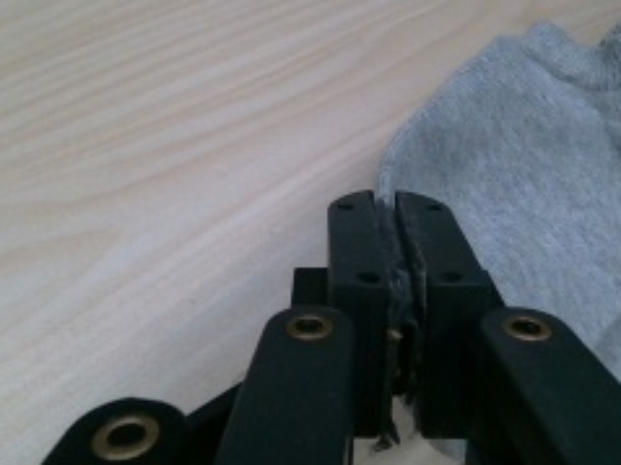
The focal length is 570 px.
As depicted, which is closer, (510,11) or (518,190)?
(518,190)

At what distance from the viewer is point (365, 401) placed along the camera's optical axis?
82 millimetres

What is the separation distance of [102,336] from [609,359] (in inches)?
5.63

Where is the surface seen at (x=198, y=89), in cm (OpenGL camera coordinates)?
(-4.1, 5.2, -20.7)

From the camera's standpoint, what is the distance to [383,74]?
22.2 centimetres

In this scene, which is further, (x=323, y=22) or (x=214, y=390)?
(x=323, y=22)

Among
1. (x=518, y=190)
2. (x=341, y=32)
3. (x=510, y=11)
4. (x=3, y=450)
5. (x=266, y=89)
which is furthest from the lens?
(x=510, y=11)

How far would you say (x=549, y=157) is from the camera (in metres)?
0.16

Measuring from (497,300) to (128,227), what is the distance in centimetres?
12.4

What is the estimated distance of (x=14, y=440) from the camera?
0.14 meters

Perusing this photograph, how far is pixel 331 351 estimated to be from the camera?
2.73 inches

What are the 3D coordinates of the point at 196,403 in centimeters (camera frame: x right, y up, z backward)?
(-2.9, -4.4, -14.8)

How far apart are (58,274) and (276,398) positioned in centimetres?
12.2

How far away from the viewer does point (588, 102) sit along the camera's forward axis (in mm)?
164

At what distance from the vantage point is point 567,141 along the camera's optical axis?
16.4 centimetres

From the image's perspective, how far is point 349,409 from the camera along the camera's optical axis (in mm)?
61

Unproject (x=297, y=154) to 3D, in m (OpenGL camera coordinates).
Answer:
(-0.004, 0.027, -0.195)

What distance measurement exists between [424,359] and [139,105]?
0.506ft

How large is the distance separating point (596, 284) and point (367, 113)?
9.9 cm

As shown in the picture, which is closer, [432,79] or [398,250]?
[398,250]

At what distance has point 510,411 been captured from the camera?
6.3 cm

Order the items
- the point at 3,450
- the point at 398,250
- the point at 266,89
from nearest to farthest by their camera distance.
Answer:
1. the point at 398,250
2. the point at 3,450
3. the point at 266,89

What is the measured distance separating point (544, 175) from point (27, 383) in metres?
0.15
